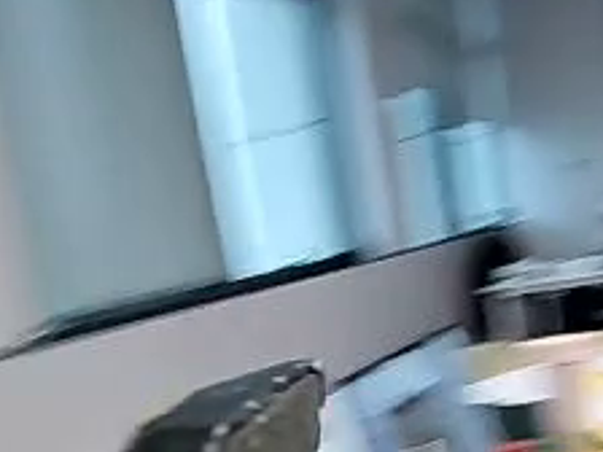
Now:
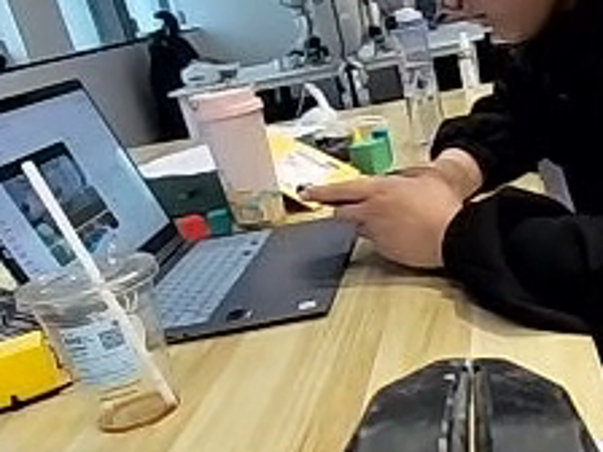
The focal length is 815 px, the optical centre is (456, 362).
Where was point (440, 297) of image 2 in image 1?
out of view
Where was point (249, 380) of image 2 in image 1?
out of view
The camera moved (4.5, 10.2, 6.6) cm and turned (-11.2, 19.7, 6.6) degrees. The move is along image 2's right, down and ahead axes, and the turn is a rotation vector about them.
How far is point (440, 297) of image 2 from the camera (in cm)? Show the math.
Match in image 1: out of view, so can't triangulate
Depth ≈ 78.7 cm
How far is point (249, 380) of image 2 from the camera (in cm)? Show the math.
Match in image 1: out of view, so can't triangulate
Depth ≈ 69.3 cm
